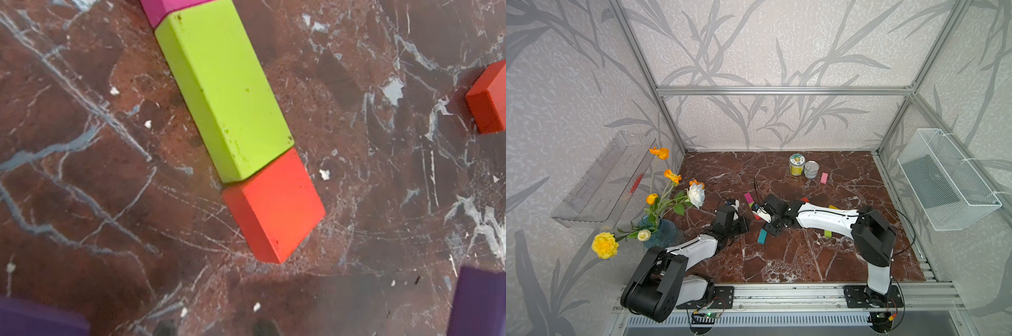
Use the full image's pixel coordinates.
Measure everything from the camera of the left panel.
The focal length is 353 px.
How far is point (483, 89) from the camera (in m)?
0.239
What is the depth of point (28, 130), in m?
0.105
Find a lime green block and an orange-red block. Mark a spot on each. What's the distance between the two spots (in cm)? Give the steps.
Lime green block: pixel (222, 91), depth ≈ 12.5 cm
Orange-red block: pixel (274, 207), depth ≈ 12.8 cm
Offset across the image ≈ 4.3 cm
Depth offset = 12.8 − 12.5 = 0.3 cm
Straight-line distance = √(offset across the image² + depth offset²) = √(4.3² + 0.3²) = 4.3 cm
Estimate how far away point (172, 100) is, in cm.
13.1
